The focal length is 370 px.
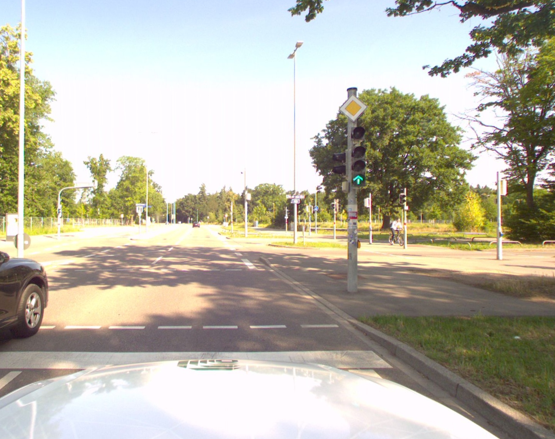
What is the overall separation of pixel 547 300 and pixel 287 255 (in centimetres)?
1066

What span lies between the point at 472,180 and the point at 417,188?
22.0 ft

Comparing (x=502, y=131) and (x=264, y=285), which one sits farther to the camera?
(x=502, y=131)

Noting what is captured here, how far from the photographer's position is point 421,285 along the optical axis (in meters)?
9.28

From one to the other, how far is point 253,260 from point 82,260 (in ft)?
22.5

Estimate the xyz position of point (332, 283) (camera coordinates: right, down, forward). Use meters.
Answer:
(1.19, 1.50, 9.37)

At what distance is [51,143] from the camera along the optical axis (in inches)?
1986

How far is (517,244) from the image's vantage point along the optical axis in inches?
1005

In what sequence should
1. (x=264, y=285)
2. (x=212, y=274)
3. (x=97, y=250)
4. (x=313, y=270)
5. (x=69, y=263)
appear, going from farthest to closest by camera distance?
(x=97, y=250) > (x=69, y=263) > (x=313, y=270) > (x=212, y=274) > (x=264, y=285)

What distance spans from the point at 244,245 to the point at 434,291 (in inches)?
647

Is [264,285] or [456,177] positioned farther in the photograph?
[456,177]

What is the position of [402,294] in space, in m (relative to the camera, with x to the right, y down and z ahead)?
(2.33, 1.46, 8.00)

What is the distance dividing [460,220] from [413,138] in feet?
37.8

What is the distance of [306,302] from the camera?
7.23 metres

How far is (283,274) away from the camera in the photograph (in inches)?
421

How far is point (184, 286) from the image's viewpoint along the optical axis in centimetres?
849

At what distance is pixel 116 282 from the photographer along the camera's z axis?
8782mm

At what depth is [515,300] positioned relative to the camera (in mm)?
7749

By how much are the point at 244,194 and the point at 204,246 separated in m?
11.8

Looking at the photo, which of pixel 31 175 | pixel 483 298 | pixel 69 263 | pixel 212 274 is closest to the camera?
pixel 483 298

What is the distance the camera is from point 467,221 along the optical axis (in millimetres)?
49990

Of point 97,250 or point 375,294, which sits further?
point 97,250

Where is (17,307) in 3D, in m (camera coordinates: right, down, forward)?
(-3.27, 1.11, 4.15)
